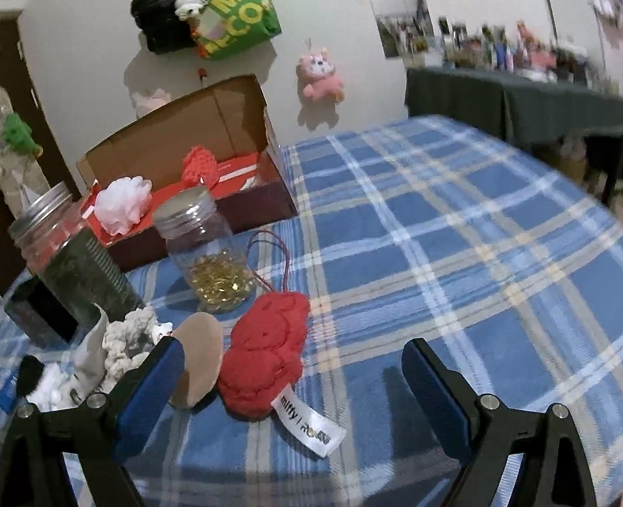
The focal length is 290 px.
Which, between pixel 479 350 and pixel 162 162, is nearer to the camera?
pixel 479 350

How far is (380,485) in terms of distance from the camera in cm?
8.4

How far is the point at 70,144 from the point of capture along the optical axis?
3.501 ft

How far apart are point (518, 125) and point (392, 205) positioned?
0.74 meters

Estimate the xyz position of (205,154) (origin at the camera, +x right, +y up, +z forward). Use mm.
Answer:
(-152, 145, 378)

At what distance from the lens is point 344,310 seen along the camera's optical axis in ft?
0.54

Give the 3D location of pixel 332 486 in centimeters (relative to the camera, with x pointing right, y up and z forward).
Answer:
(1.1, -9.4, 8.8)

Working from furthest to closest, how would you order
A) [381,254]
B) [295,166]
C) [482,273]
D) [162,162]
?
[162,162] → [295,166] → [381,254] → [482,273]

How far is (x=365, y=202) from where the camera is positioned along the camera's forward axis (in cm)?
25.4

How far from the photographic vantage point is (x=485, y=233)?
0.587ft

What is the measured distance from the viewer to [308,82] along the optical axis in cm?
107.9

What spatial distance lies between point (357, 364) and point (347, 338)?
17 mm

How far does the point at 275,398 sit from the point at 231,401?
0.070 ft

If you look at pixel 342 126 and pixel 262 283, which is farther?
pixel 342 126

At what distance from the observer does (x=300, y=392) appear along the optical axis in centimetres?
12.9

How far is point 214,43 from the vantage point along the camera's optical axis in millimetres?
832

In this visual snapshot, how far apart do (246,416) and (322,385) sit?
41 millimetres

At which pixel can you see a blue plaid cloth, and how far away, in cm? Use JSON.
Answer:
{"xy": [457, 224], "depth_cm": 19.5}
